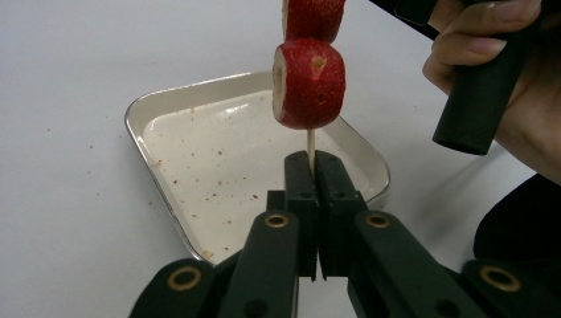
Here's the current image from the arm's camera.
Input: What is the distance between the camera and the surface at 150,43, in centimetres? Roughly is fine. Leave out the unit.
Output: 29
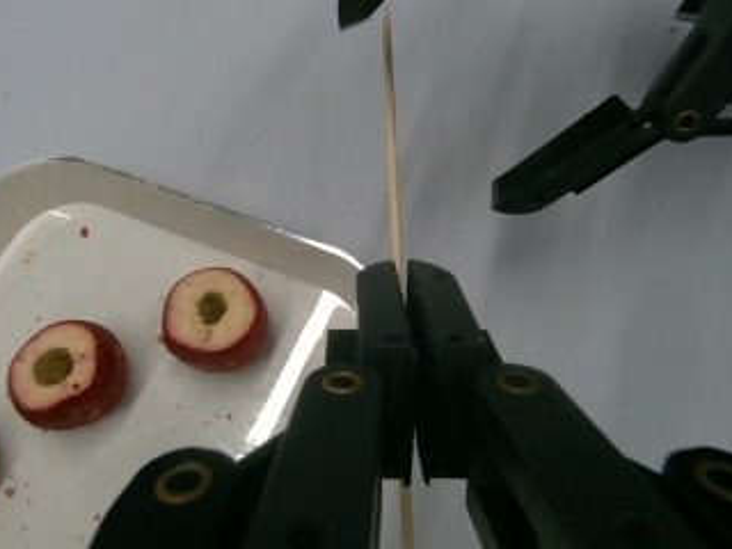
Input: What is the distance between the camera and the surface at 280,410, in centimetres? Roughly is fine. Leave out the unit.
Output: 15
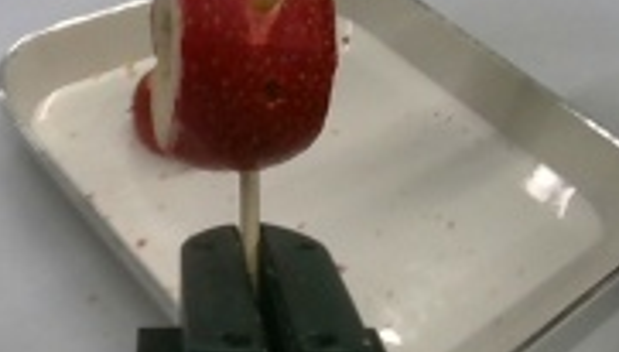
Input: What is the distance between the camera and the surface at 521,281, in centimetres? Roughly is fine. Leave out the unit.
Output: 21
